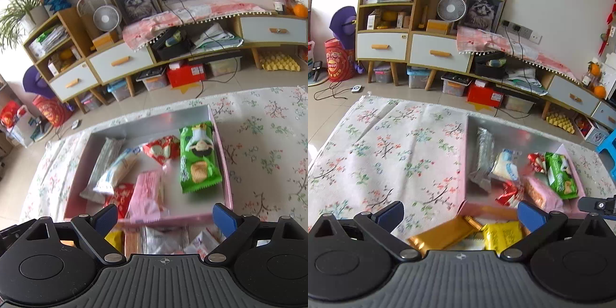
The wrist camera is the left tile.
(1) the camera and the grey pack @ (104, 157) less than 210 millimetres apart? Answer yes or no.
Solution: No
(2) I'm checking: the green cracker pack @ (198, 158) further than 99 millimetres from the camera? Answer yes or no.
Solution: Yes
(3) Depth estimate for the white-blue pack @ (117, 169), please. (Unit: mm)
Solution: The white-blue pack @ (117, 169) sits about 276 millimetres away.
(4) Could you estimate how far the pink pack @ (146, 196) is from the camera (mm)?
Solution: Around 211 millimetres.
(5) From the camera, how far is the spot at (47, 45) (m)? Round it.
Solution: It's 0.83 metres away.
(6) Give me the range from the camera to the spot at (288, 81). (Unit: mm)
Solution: Roughly 749 millimetres from the viewpoint.
